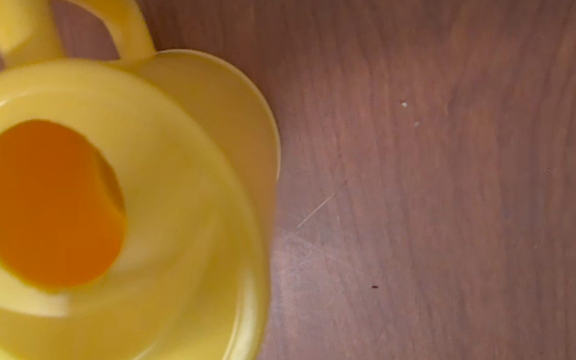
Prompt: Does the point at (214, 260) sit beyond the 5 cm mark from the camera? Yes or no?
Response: Yes.

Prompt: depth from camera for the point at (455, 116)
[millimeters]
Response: 212 mm, roughly.

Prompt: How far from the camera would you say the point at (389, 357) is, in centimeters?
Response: About 24.4 cm from the camera.

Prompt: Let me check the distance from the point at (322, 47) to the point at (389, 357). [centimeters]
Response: Close to 15.1 cm.

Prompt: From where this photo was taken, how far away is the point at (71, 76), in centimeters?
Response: 8.7 cm from the camera.

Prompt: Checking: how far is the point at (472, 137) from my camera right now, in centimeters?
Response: 21.4 cm from the camera.

